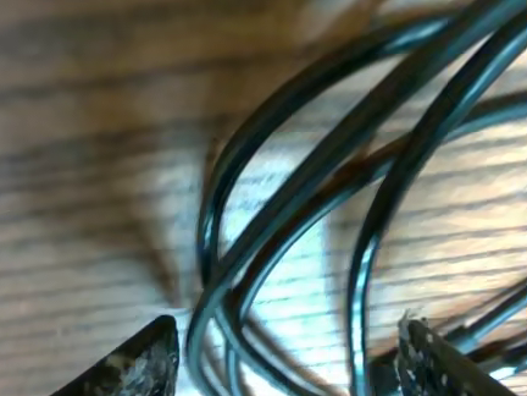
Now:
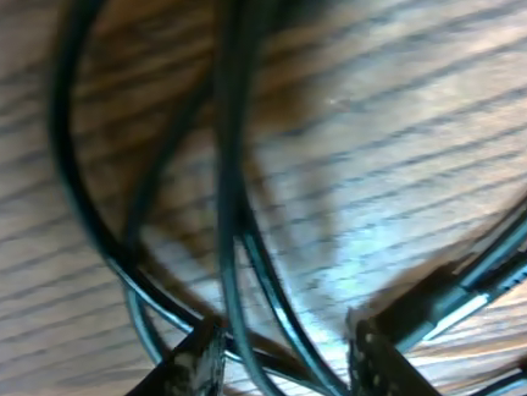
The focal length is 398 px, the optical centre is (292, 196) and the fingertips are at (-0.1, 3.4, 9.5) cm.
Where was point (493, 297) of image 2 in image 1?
[519, 370]
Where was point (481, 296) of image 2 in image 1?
[505, 368]
